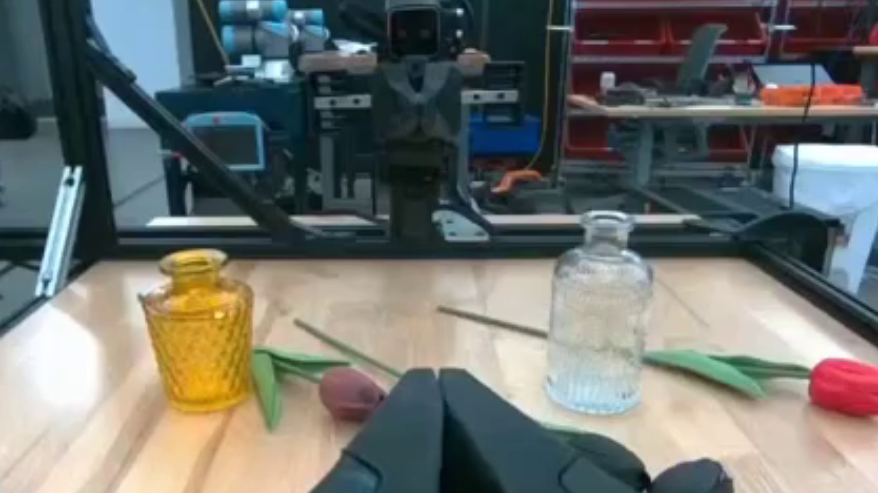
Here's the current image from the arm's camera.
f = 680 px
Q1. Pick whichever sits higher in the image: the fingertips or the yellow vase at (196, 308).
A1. The yellow vase at (196, 308).

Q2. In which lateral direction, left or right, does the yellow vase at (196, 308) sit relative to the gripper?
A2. Left.

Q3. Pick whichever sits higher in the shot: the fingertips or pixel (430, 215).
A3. Pixel (430, 215).

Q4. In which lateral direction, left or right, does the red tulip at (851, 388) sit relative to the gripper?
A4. Right.

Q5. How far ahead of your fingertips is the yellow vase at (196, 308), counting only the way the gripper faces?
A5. 30.5 cm.

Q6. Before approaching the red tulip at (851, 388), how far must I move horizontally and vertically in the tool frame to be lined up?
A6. 29.3 cm to the right, 16.3 cm down.

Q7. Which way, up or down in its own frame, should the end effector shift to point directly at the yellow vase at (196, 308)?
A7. Down.

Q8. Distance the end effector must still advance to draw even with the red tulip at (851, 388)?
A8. 28.4 cm.

